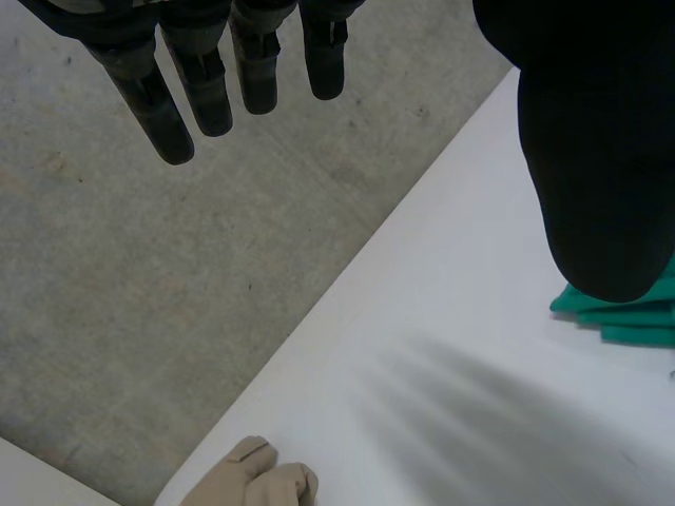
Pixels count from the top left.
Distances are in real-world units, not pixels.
> I'm wondering how far the spot at (490, 461) is from the spot at (233, 201). Roughly is fine.
about 20 inches
> In this picture, how far from the camera is the spot at (95, 103)? Roughly is fine.
about 22 inches
> Give an estimate of the distance between the spot at (117, 462) and the spot at (245, 220). Roughly is fine.
about 16 inches
> please estimate depth for the spot at (117, 462)
Roughly is fine.
about 24 inches
